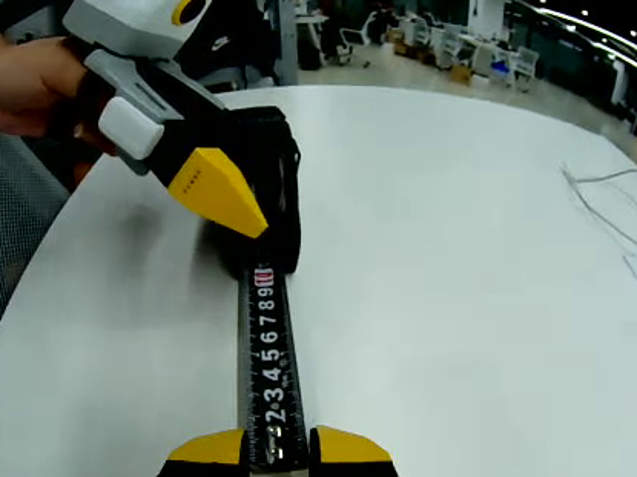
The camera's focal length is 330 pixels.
Grasp planning: width of the tape measure at <270, 399>?
Answer: 23 millimetres.
What's the depth to the tape measure at <270, 399>?
Answer: 119 millimetres.
